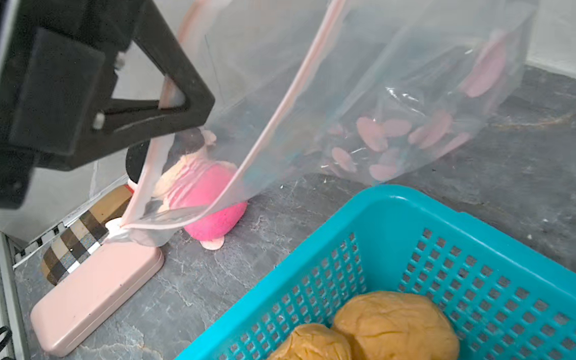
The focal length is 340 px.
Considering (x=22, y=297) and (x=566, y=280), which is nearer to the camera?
(x=566, y=280)

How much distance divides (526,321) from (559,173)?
22.0cm

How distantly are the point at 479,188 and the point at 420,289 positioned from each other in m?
0.159

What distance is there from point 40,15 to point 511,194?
0.442 m

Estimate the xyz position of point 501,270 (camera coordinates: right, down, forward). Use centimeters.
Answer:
(13.4, 5.6, 25.8)

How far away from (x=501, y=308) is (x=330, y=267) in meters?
0.113

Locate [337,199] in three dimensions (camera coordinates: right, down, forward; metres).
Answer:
(0.053, 0.022, 0.431)

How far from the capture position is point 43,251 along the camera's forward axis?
43.4 cm

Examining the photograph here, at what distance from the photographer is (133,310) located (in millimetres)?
360

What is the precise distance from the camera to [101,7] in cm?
8.9

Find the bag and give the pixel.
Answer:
[374, 70]

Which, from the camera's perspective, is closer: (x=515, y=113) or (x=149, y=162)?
(x=149, y=162)

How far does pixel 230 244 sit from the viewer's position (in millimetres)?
405

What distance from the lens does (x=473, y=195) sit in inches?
16.38

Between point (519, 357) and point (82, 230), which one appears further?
point (82, 230)

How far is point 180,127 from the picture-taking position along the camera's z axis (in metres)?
0.155

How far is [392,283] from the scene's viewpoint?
330 millimetres

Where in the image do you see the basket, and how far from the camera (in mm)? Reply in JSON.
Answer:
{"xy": [400, 223], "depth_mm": 296}

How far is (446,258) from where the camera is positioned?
0.284 m
